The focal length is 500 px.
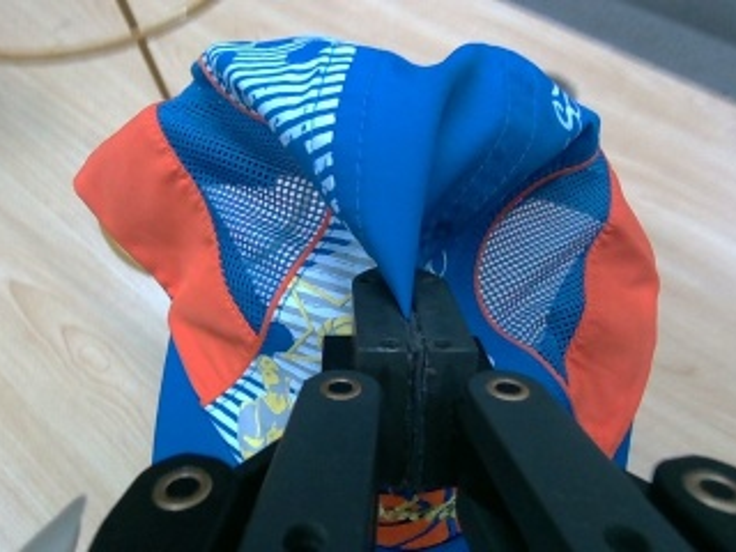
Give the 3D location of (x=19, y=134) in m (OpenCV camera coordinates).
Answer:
(-0.284, -0.115, 0.394)

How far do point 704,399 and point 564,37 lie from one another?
0.326 m

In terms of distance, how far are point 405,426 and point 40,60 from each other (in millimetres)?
510

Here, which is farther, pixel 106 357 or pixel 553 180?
pixel 106 357

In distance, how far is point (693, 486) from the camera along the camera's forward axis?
5.6 centimetres

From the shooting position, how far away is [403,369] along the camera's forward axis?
8.2 cm

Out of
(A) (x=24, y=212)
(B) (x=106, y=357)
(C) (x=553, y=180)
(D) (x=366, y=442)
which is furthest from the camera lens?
(A) (x=24, y=212)

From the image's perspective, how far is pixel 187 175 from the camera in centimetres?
13.0

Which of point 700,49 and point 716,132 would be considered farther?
point 700,49

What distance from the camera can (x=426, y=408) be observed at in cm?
8.1

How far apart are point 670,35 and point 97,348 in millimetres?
1602

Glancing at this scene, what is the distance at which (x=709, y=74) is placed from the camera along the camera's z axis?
1294 millimetres

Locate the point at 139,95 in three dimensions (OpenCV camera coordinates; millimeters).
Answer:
(-194, -153, 415)

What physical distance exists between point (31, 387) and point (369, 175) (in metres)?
0.302

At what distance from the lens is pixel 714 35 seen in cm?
136.4

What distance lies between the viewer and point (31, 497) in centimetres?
27.0

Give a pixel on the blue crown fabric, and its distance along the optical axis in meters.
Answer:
(408, 247), 0.097 meters

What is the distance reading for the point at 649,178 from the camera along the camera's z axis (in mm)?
381
